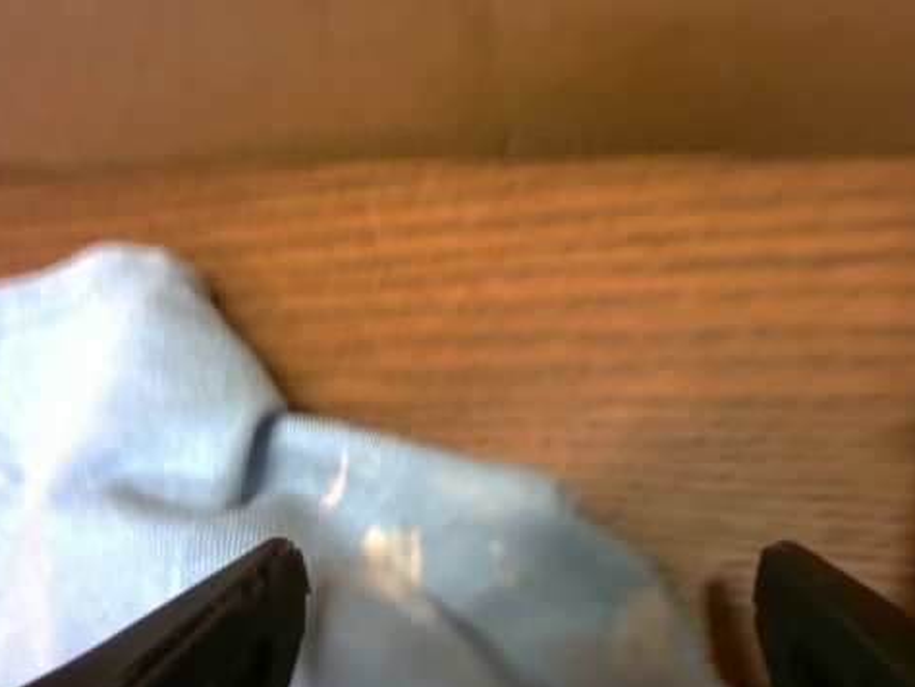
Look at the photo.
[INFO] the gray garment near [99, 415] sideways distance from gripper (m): 0.090 to the left
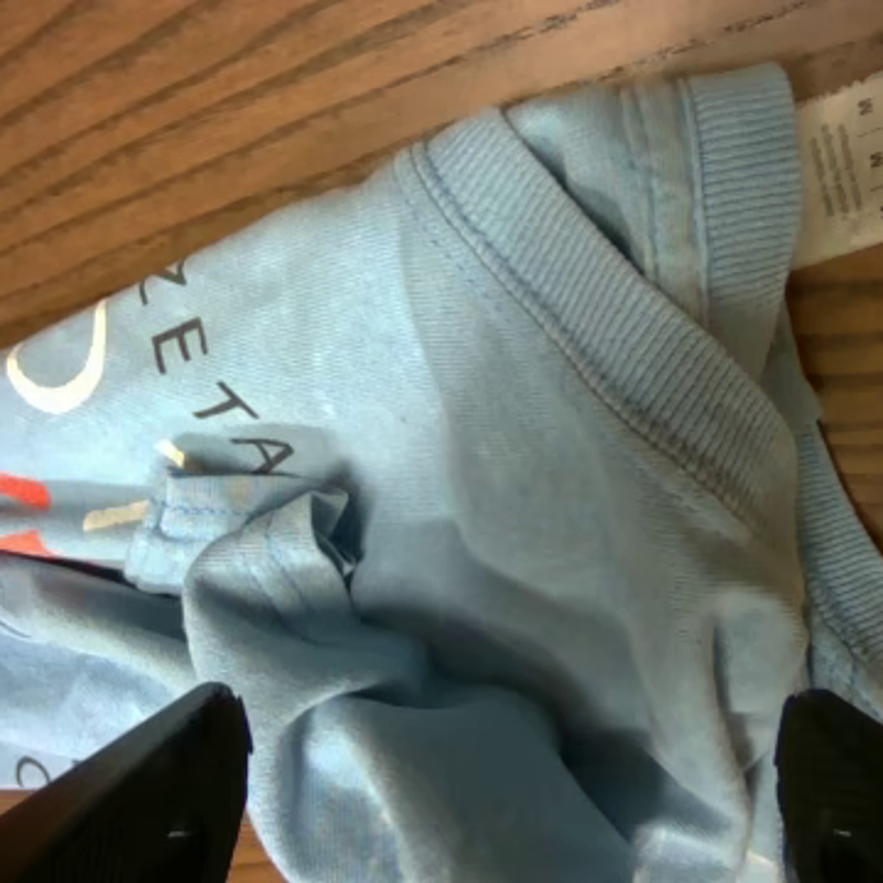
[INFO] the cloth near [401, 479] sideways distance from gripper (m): 0.023 to the left
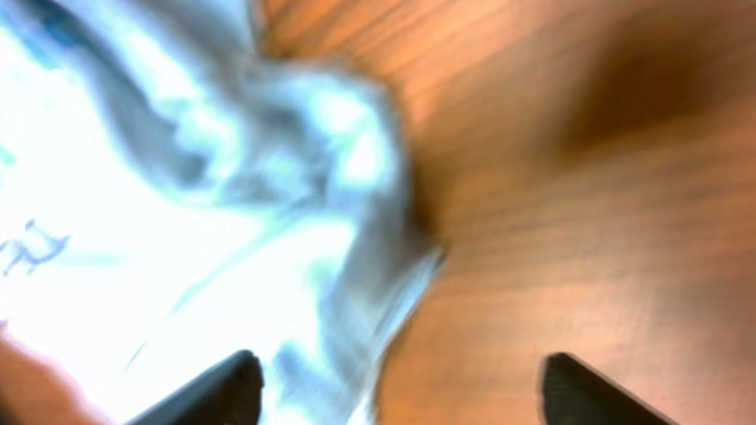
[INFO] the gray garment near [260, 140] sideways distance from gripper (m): 0.044 to the left
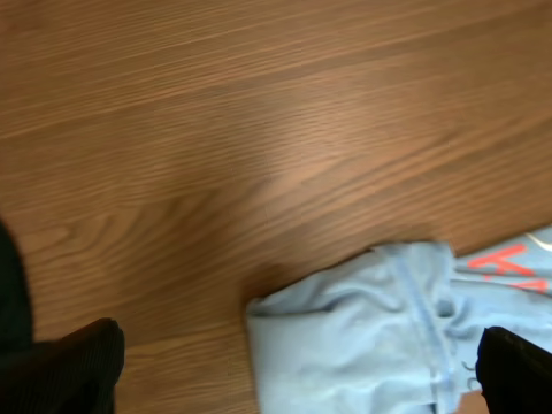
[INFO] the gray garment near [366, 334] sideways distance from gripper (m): 0.055 to the right
